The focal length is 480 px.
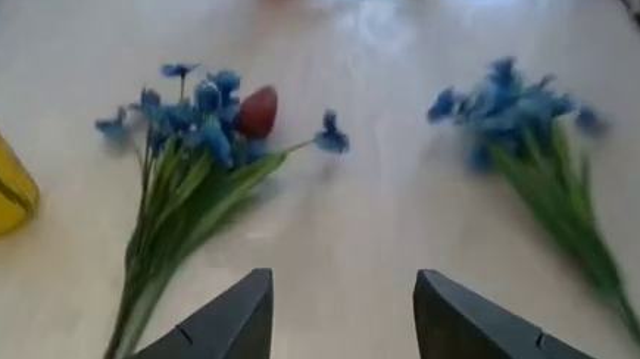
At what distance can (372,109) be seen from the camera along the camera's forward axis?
432 millimetres

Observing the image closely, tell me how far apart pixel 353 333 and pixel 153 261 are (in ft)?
0.47

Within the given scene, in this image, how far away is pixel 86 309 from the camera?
305mm

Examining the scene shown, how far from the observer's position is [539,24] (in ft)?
1.70

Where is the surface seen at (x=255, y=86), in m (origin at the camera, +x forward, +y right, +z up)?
(0.452, -0.061, 0.087)

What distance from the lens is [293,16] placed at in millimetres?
524

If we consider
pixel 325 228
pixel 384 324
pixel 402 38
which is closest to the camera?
pixel 384 324

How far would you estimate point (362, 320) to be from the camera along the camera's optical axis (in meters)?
0.30

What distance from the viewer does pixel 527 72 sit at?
0.47m

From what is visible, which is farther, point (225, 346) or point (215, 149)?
point (215, 149)

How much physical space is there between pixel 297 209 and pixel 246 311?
280mm

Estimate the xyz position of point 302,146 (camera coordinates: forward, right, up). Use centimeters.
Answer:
(40.1, -1.5, 2.7)

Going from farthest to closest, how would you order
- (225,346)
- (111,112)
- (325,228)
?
(111,112), (325,228), (225,346)

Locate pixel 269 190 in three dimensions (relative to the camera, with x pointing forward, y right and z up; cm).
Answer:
(37.2, -4.0, -0.9)

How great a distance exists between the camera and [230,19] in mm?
522

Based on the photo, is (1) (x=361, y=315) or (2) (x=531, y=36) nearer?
(1) (x=361, y=315)

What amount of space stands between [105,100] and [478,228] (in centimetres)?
34.4

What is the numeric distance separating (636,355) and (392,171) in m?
0.20

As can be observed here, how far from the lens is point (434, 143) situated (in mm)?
405

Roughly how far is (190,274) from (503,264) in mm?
218

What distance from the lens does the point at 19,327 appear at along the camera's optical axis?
0.970 ft

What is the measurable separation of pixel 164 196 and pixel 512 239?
252 millimetres

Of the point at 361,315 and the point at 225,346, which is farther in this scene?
the point at 361,315
